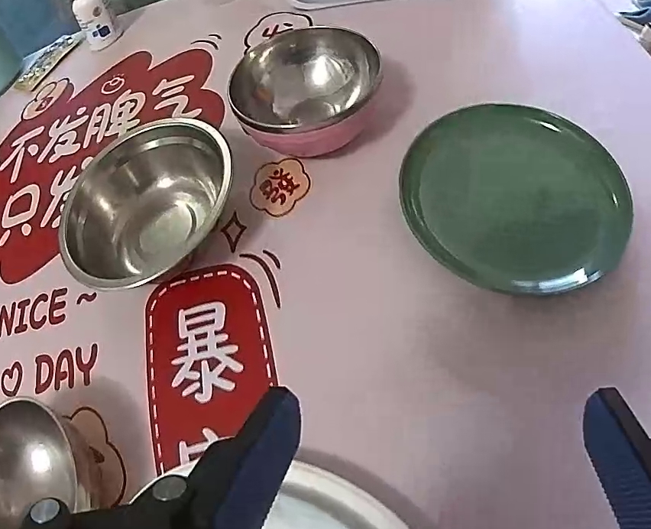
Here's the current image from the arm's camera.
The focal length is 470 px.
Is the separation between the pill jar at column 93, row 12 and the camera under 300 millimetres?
no
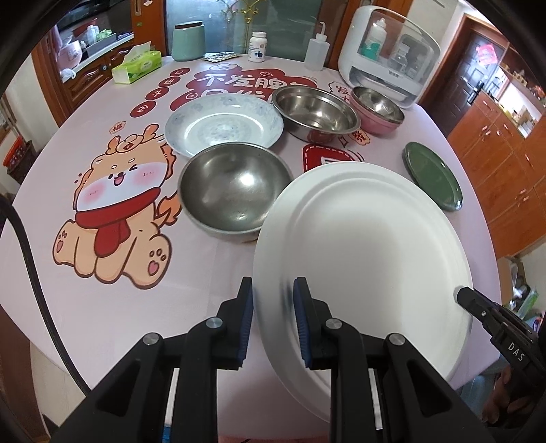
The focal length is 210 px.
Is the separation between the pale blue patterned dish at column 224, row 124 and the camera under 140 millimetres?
no
